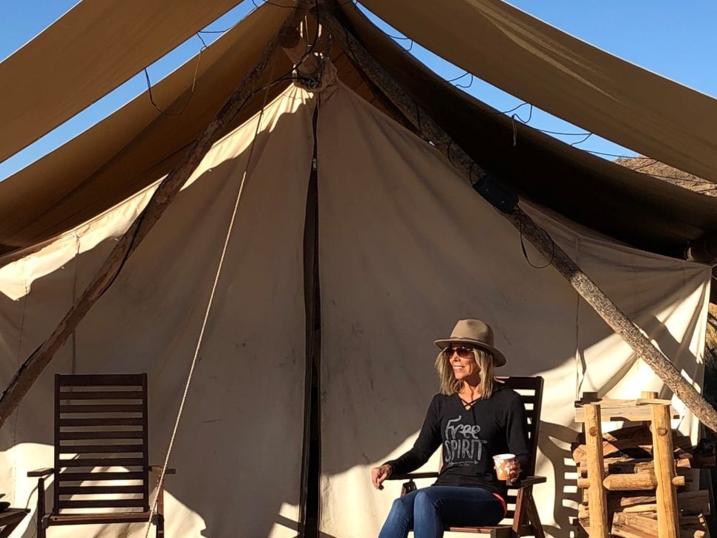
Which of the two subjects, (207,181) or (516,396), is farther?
(207,181)

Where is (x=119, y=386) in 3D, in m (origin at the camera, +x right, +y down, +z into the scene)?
(-1.22, 0.60, 5.61)

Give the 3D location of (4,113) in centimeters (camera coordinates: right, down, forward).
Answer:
(-132, -58, 415)

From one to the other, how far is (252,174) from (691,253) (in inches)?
99.0

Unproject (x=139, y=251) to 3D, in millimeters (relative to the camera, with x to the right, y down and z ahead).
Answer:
(-1138, -87, 5733)

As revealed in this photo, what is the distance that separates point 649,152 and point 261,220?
2.07 metres

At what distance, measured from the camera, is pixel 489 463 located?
449cm

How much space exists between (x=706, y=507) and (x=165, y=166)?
130 inches

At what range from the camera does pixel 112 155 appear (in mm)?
5500

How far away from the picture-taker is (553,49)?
3886 millimetres

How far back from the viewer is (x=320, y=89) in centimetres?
537

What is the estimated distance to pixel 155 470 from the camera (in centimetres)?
528

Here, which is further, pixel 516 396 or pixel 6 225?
pixel 6 225

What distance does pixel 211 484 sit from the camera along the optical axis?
5578mm

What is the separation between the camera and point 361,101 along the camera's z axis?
555cm

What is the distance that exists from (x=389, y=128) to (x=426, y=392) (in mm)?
1316

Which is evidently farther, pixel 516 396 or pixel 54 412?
pixel 54 412

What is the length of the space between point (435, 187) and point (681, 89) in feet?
6.26

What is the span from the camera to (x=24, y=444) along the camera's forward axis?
561 centimetres

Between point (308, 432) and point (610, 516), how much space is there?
186 centimetres

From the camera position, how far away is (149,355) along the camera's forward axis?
18.7ft
